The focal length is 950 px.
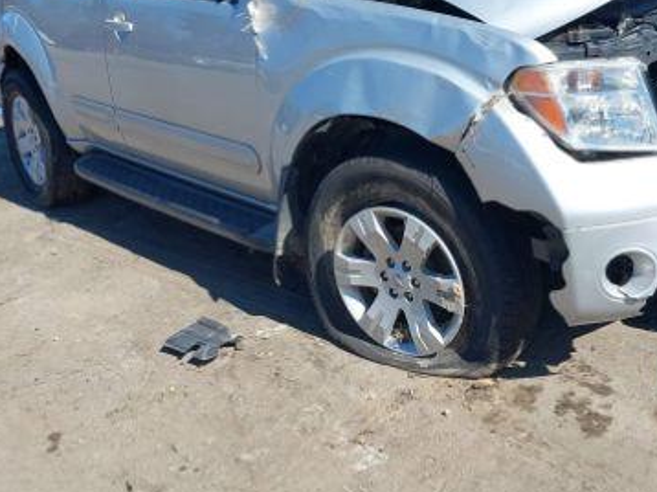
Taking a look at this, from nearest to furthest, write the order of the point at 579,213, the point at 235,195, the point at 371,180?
the point at 579,213
the point at 371,180
the point at 235,195

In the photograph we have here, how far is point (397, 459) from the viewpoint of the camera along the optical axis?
9.94ft

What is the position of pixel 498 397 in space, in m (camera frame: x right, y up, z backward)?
(0.58, -0.52, -3.24)

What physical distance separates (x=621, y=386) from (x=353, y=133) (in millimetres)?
1275

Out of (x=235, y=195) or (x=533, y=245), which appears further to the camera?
(x=235, y=195)

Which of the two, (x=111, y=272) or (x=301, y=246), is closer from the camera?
(x=301, y=246)

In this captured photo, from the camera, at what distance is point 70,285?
4.77 meters

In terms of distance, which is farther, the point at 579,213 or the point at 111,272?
the point at 111,272

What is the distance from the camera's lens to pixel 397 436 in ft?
10.3

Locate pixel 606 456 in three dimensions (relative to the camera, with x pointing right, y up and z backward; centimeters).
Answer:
(85, -64, -288)

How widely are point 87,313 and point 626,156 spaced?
8.70 ft

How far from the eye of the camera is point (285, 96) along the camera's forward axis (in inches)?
137

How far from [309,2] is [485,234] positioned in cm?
107

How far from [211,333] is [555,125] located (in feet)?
5.90

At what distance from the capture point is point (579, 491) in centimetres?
276

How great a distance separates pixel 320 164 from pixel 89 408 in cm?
124

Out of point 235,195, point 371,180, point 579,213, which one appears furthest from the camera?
point 235,195

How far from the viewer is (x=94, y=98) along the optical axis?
4847mm

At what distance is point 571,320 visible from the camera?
292cm

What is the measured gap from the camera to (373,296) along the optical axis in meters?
3.51

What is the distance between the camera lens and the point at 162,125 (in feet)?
14.3

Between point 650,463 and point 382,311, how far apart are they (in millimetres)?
1054

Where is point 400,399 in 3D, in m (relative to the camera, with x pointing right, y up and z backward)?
(0.25, -0.53, -3.32)
